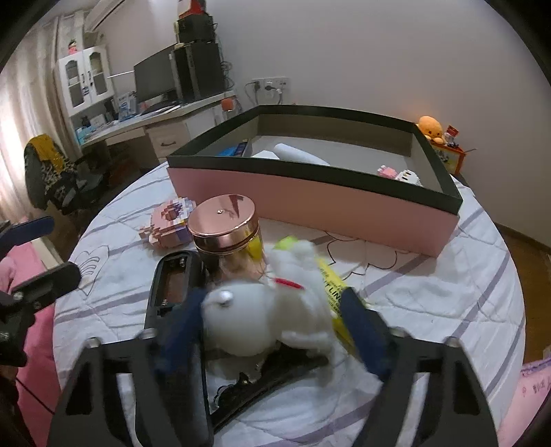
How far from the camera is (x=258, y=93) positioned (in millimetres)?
1119

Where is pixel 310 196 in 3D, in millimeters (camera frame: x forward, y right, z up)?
(159, 30, 30)

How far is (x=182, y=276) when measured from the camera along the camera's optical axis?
14.9 centimetres

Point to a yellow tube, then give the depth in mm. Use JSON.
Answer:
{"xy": [331, 285], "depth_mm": 110}

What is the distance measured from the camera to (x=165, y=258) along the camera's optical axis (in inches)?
6.14

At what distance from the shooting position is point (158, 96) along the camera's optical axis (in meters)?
1.151

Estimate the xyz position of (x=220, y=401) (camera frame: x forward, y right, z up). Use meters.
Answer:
(0.084, -0.026, -0.086)

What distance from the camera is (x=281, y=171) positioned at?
0.156 meters

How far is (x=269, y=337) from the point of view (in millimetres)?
91

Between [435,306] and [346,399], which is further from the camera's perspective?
[435,306]

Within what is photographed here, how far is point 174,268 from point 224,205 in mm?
68

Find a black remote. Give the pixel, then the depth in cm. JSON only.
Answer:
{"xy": [172, 285], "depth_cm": 14.3}

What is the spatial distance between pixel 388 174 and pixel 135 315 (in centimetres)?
26.1

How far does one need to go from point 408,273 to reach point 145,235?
0.748 ft

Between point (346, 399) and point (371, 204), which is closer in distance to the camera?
point (346, 399)

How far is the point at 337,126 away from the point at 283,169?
0.223 meters

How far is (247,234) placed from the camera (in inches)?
4.88

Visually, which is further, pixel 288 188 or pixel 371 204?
pixel 288 188

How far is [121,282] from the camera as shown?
151 millimetres

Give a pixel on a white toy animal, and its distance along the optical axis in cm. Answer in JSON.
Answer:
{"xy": [269, 316], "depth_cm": 9.1}

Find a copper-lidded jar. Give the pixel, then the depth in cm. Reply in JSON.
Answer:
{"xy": [224, 224], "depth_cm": 12.1}
